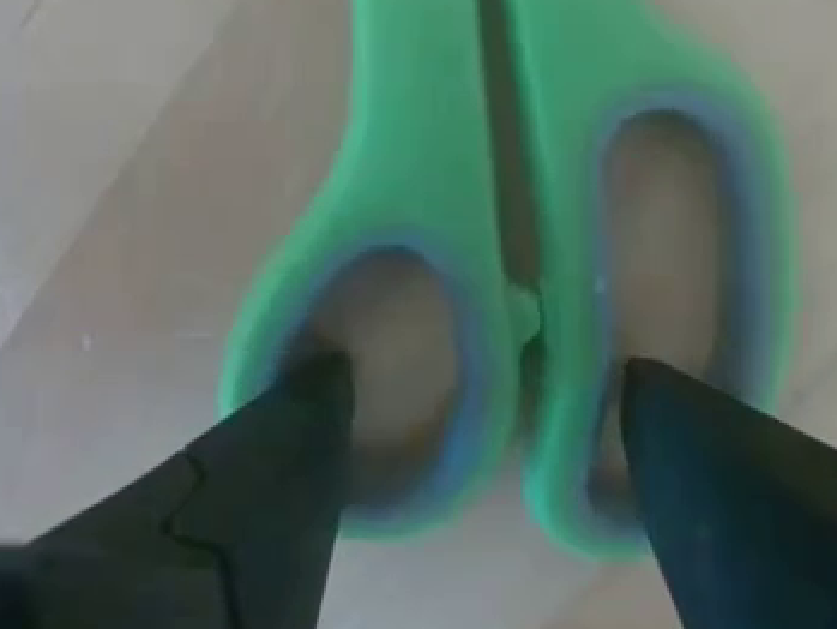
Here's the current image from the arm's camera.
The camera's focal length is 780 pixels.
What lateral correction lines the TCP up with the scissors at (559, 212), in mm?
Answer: 10 mm right.
